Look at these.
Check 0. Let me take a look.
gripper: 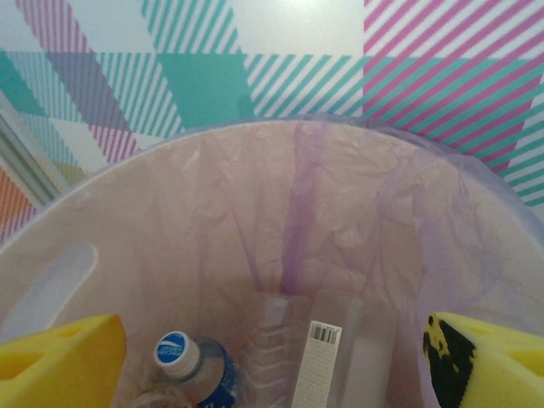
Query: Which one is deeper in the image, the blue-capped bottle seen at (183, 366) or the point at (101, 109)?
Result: the point at (101, 109)
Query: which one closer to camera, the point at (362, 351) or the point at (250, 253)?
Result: the point at (362, 351)
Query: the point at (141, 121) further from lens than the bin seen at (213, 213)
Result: yep
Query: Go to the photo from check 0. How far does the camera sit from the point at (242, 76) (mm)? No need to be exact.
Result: about 249 millimetres
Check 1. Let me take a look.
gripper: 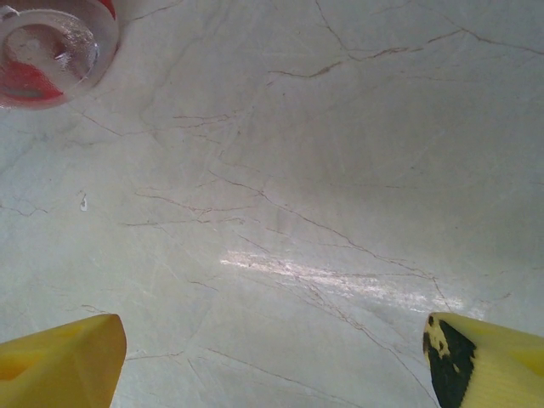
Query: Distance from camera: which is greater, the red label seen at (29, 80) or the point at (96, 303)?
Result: the point at (96, 303)
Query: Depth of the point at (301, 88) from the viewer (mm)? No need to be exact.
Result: about 132 millimetres
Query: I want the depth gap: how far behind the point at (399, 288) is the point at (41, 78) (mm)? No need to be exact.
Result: about 21 millimetres
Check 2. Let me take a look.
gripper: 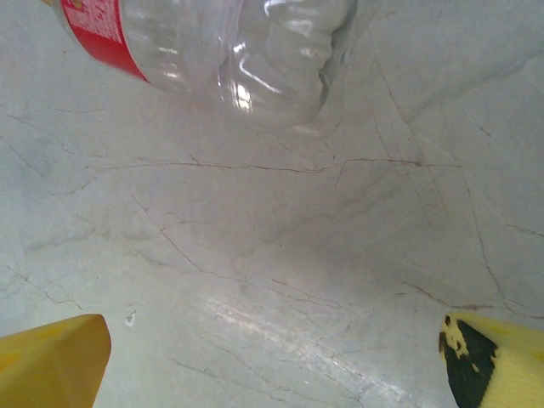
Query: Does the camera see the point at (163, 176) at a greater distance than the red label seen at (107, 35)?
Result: yep
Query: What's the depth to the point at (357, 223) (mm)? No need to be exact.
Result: about 131 millimetres
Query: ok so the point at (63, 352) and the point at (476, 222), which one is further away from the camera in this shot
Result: the point at (476, 222)
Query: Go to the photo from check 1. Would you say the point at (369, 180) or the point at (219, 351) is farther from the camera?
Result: the point at (219, 351)
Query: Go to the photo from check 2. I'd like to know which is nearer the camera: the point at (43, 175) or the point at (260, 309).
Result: the point at (260, 309)
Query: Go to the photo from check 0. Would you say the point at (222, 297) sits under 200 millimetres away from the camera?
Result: nope
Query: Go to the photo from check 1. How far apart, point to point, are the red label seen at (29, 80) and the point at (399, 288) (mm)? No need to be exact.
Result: about 184 millimetres
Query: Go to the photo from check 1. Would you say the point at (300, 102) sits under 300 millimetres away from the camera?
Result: yep
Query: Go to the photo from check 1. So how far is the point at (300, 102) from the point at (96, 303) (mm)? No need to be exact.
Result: about 182 millimetres
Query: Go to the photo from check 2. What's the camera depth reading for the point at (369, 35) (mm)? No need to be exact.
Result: about 128 millimetres
